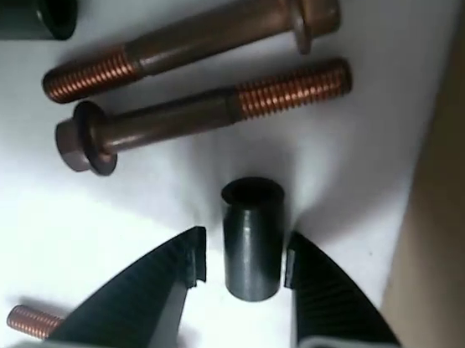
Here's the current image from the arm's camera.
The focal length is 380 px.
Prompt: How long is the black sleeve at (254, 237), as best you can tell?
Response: 4.3 centimetres

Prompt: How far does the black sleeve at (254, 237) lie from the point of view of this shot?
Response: 11.6 centimetres

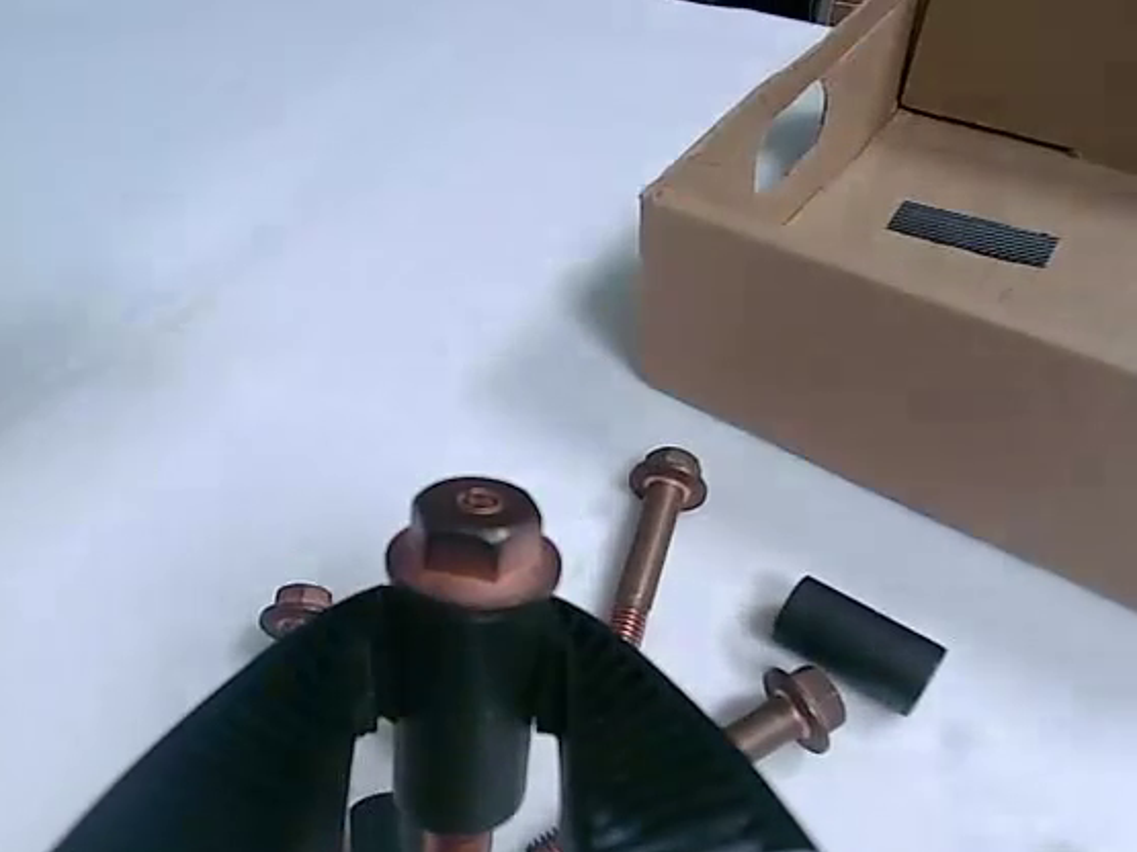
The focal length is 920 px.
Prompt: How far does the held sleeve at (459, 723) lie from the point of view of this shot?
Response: 11.8 centimetres

